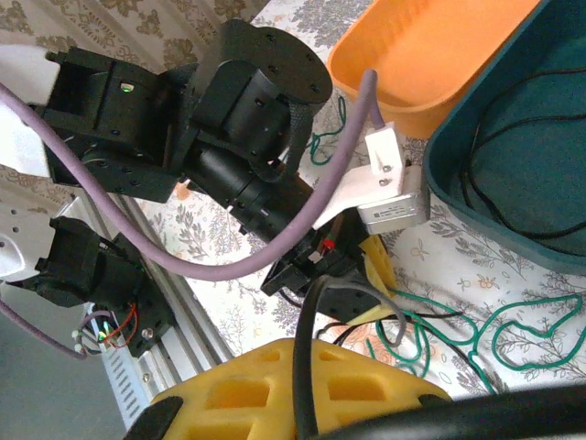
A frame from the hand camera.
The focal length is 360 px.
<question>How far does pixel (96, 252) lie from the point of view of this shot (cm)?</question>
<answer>It's roughly 41.5 cm from the lens.</answer>
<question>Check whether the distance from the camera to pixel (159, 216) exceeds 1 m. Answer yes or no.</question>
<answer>no</answer>
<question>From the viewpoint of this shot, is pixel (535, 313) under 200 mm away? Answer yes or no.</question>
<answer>no</answer>
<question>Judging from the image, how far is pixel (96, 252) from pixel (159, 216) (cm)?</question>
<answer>Somewhere around 12.8 cm.</answer>
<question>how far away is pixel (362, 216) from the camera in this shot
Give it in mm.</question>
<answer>About 234 mm.</answer>
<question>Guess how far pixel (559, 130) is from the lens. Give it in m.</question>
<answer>That's 0.313 m.</answer>
